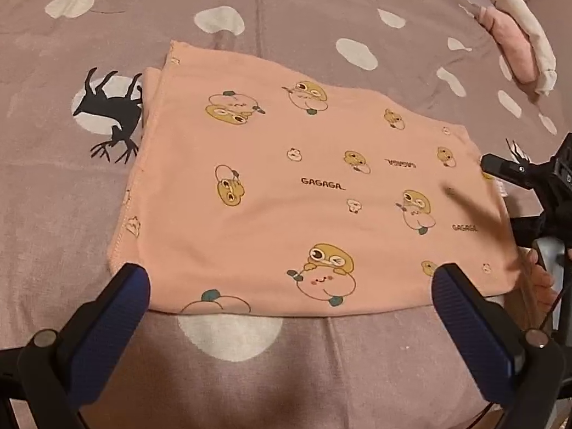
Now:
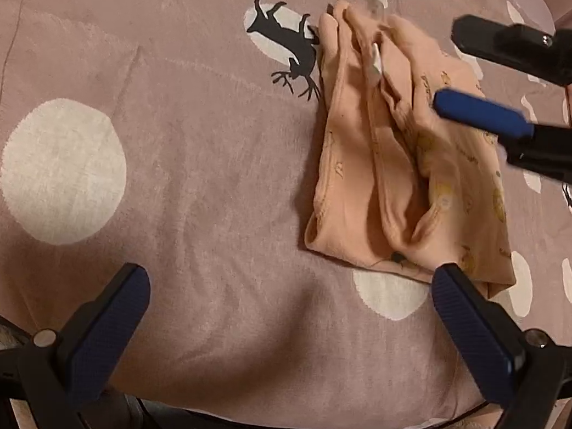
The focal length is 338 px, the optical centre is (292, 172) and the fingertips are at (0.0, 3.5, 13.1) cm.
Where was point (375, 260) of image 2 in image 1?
[185, 304]
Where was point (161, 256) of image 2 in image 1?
[11, 322]
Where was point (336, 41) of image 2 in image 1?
[153, 94]
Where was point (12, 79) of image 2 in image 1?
out of view
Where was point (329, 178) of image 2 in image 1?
[119, 236]
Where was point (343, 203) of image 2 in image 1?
[141, 257]
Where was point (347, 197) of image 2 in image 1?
[145, 250]
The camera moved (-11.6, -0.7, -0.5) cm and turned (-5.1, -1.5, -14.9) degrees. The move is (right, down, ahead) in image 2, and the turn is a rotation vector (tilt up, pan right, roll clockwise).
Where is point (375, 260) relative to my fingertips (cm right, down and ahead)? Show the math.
Match in image 1: (185, 304)
Lens distortion: too large to triangulate
Estimated depth: about 18.6 cm
Right of the camera: about 4.8 cm
Down from the camera: about 5.1 cm
From the fingertips = (right, down, depth) - fingertips = (4.8, 5.1, 18.6) - (0.0, 3.5, 13.1) = (4.8, 1.6, 5.5) cm
Would the fingertips close on that exact spot? no
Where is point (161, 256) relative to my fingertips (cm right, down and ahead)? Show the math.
Match in image 1: (11, 322)
Lens distortion: too large to triangulate
Estimated depth: about 14.4 cm
Right of the camera: about -6.0 cm
Down from the camera: about 3.9 cm
From the fingertips = (right, down, depth) - fingertips = (-6.0, 3.9, 14.4) - (0.0, 3.5, 13.1) = (-6.0, 0.4, 1.3) cm
Would the fingertips close on that exact spot? no
